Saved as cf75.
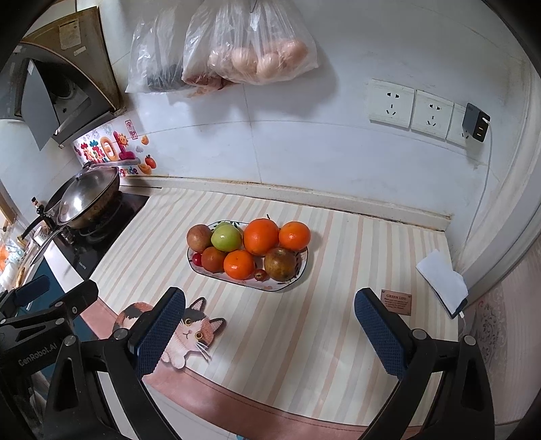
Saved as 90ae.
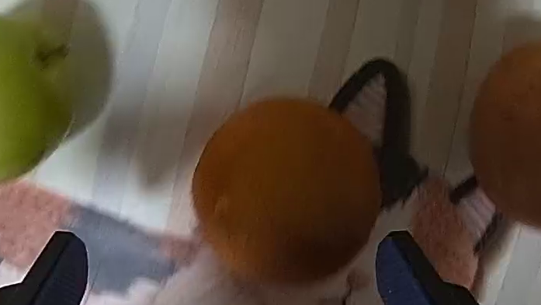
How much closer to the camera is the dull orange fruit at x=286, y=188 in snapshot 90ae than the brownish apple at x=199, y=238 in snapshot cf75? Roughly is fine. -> 13in.
